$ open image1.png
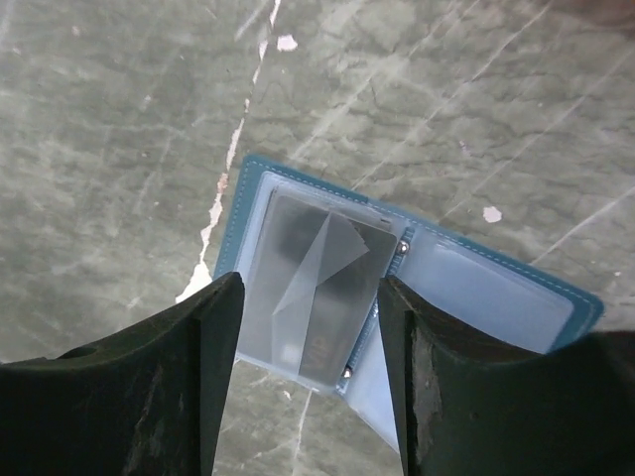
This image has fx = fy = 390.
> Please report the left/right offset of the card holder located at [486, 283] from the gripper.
right: 7.3 cm
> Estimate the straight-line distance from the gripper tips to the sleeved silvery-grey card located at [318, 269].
approx. 2.7 cm
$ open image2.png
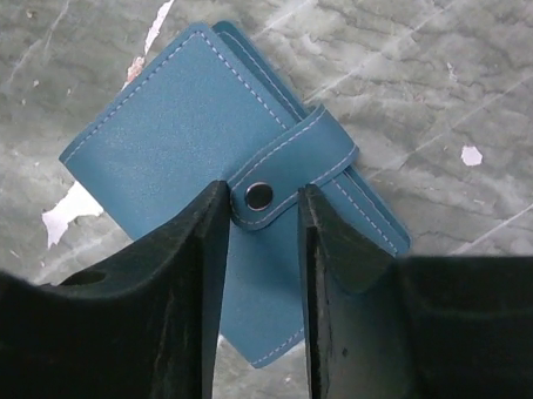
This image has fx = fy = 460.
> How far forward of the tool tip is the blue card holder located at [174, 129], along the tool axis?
approx. 1.5 cm
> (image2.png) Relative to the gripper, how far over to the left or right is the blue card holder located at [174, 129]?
left: 3.2 cm
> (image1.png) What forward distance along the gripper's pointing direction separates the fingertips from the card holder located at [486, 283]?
approx. 0.9 cm
